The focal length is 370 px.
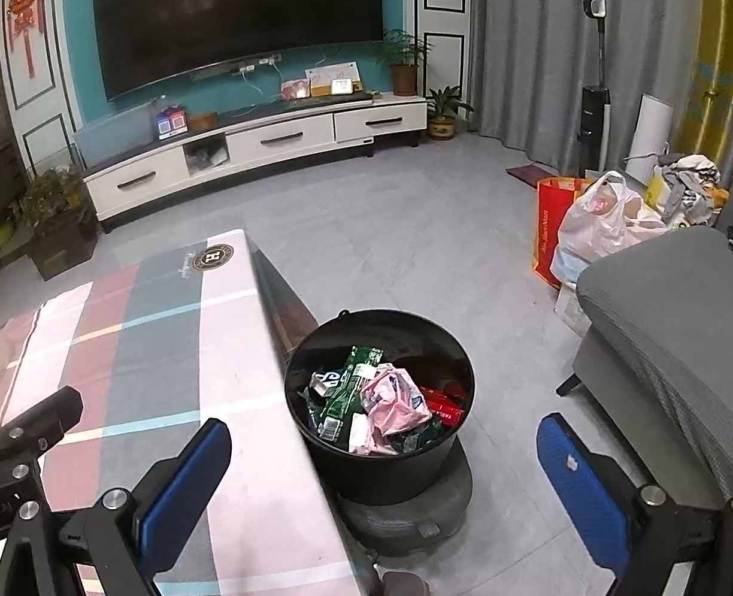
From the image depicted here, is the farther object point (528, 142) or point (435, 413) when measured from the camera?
point (528, 142)

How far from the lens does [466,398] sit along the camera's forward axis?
41.6 centimetres

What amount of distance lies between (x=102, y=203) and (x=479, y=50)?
2.597 meters

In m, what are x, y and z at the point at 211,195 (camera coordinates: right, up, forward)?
(-0.883, 0.583, 1.905)

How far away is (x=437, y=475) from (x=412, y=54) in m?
2.368

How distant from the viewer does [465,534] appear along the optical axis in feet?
2.022

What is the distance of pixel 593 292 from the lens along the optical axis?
611 millimetres

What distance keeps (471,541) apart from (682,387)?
1.636 feet

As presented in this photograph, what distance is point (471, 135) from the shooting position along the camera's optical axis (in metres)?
2.483

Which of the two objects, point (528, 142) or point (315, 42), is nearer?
point (315, 42)

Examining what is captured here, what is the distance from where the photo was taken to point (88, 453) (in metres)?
0.348

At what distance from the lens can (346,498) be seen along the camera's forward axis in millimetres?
461

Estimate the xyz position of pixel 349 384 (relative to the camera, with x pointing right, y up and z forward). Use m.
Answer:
(-0.021, -0.104, 0.439)

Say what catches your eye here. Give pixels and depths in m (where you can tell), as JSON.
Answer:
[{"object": "grey sofa", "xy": [709, 356]}, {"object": "white TV cabinet", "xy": [248, 149], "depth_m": 1.830}, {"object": "pink wrapper", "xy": [395, 404], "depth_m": 0.365}, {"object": "black round bin", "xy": [387, 464], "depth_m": 0.343}, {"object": "green packet", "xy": [347, 396], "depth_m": 0.425}]

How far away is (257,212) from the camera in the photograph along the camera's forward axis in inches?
66.74

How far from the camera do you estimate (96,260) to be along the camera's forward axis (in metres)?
1.531

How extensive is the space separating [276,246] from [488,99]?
1.907m
